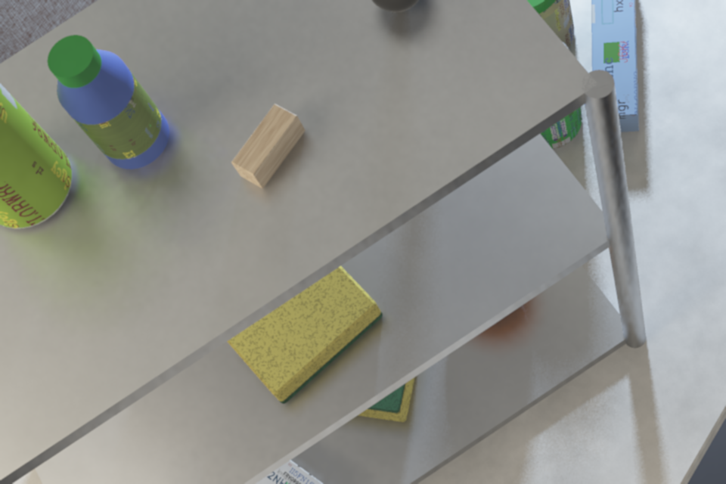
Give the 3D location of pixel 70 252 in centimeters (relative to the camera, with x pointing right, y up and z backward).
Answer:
(-19.3, -0.7, -91.0)

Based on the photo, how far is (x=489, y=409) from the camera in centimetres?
129.6

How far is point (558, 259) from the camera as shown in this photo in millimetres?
1086

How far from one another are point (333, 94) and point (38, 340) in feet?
0.824

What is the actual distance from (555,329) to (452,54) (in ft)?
1.557

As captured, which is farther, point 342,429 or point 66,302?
point 342,429

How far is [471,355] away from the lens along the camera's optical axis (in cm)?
132.2

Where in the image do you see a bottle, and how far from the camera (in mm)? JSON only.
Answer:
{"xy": [107, 103], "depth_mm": 855}

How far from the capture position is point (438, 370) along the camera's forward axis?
1323 mm

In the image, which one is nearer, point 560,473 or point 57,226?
point 57,226

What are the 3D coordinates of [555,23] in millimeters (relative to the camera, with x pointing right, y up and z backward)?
(193, 218, -1379)

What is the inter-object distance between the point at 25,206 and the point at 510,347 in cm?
56.6

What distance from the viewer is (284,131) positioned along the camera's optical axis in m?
0.885

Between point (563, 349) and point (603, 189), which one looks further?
point (563, 349)

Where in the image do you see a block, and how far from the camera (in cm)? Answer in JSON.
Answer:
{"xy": [268, 146], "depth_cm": 88.4}

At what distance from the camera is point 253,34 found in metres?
0.947

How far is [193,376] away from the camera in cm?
111.7

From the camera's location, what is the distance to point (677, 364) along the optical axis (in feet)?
4.221

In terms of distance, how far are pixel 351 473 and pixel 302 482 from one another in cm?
5.5
